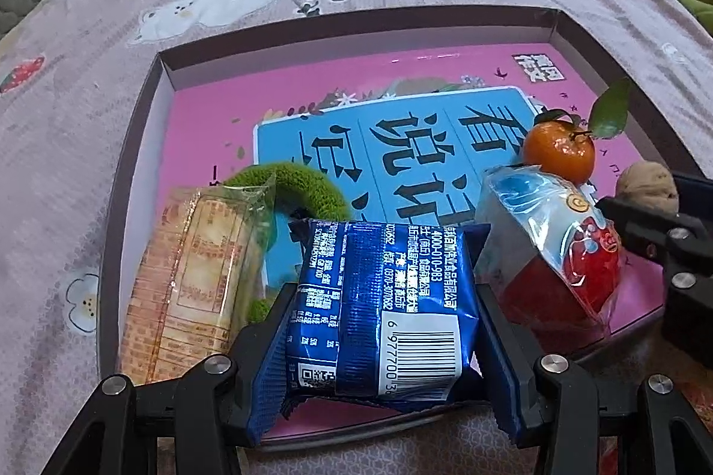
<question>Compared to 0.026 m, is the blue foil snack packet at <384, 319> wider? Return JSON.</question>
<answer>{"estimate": true}</answer>
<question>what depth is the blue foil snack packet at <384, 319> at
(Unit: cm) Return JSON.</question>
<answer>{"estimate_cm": 9.6}</answer>
